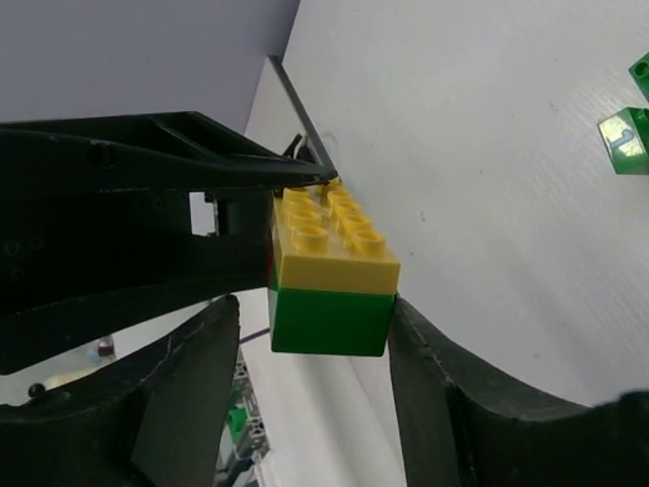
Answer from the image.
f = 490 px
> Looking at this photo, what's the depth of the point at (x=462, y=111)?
0.409 metres
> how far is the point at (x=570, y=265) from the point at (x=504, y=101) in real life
0.132 metres
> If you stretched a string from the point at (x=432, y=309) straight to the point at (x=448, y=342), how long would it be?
0.368 metres
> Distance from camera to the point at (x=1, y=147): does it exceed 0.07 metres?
Yes
